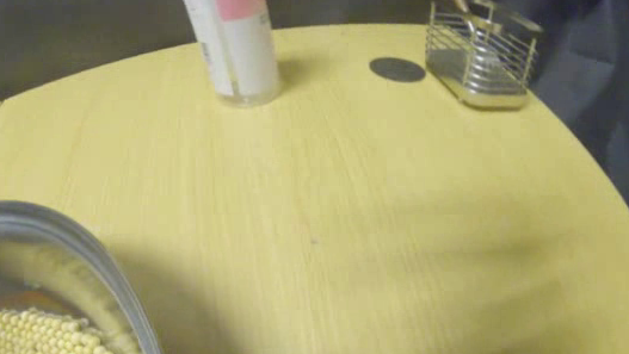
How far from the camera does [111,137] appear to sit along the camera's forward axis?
297 millimetres

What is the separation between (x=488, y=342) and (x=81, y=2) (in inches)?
20.42

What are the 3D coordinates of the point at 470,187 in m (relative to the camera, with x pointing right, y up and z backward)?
(0.111, -0.003, -0.257)

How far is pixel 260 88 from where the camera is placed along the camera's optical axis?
0.311 metres

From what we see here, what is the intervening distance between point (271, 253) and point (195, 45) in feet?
1.121

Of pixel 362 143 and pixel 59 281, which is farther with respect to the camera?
pixel 362 143

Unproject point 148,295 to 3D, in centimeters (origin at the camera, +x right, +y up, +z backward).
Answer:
(-9.2, -7.2, -18.7)

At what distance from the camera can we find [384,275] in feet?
0.665

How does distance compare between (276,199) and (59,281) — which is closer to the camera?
(59,281)

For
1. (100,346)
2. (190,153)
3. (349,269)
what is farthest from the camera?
(190,153)

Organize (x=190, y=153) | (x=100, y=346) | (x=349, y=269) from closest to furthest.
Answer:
(x=100, y=346)
(x=349, y=269)
(x=190, y=153)

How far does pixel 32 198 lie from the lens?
0.246 m

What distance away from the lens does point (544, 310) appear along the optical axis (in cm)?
18.9

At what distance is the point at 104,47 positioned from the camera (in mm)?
402

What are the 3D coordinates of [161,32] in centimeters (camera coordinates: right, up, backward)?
(-16.9, 21.2, -41.5)

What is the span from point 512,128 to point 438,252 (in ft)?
0.594

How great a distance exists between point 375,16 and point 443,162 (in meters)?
0.300

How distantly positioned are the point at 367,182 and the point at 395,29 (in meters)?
0.320

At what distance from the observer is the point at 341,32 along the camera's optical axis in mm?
446

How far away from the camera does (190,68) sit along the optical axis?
0.383 metres

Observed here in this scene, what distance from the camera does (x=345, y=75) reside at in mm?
362

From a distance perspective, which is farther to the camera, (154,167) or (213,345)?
(154,167)

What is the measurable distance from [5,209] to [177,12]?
13.93 inches
